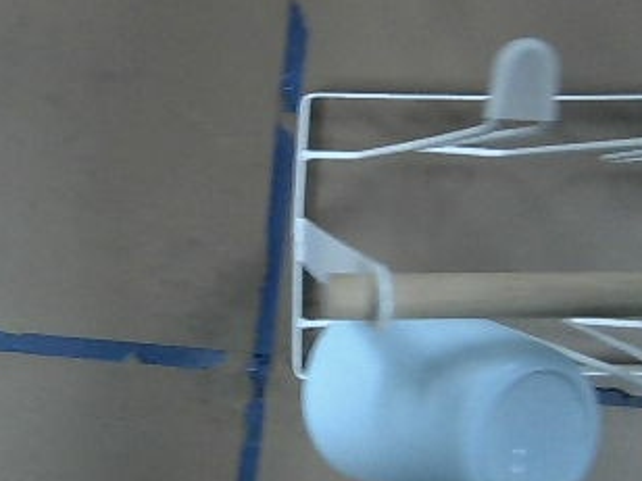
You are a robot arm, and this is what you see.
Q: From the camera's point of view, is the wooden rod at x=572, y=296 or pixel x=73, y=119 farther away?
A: pixel x=73, y=119
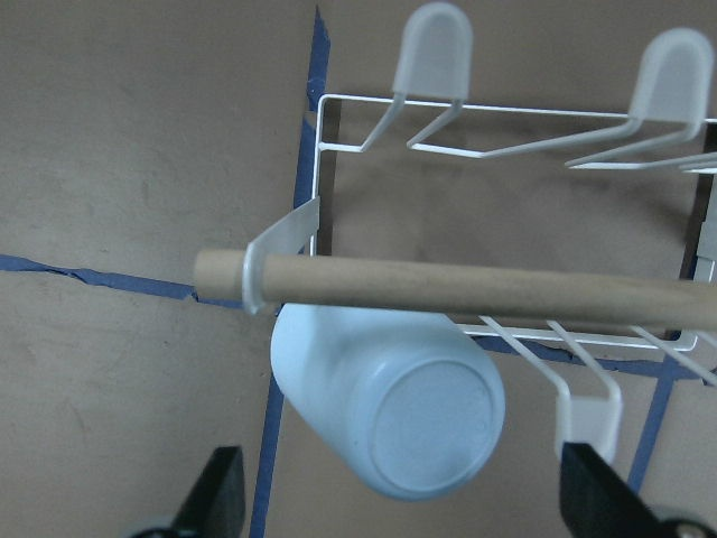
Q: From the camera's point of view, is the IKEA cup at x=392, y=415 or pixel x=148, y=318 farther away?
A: pixel x=148, y=318
